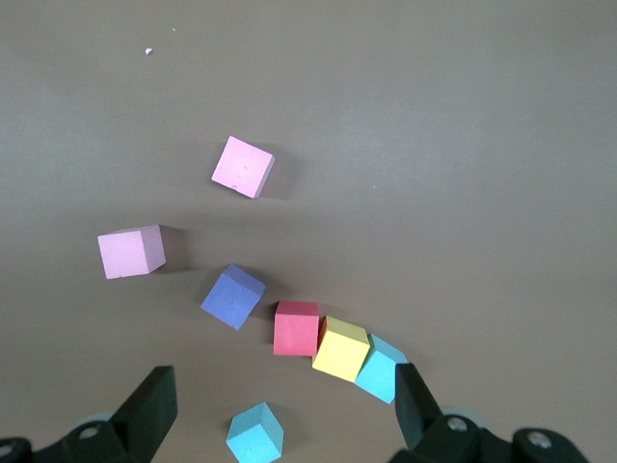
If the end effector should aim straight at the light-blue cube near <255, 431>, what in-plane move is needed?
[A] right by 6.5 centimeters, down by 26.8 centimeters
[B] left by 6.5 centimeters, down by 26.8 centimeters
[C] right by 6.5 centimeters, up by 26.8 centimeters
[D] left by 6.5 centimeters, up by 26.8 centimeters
B
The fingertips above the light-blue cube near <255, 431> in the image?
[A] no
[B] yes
B
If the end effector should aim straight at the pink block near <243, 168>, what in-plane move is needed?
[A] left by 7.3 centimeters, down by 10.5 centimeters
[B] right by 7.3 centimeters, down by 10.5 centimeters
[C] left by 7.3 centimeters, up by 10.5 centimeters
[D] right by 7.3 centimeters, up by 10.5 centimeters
C
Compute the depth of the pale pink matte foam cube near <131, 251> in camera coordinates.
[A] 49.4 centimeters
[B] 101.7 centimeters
A
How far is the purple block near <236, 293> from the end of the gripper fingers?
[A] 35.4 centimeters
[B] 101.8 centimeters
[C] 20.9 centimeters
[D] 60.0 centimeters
A
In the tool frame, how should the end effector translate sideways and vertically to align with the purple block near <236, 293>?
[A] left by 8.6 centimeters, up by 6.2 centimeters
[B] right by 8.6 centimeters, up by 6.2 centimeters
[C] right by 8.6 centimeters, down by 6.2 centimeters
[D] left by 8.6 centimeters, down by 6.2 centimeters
D
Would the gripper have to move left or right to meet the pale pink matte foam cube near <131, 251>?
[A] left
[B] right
A
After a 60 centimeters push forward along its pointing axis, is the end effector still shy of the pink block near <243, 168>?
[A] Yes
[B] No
B
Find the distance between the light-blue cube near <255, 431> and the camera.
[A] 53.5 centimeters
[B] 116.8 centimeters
A
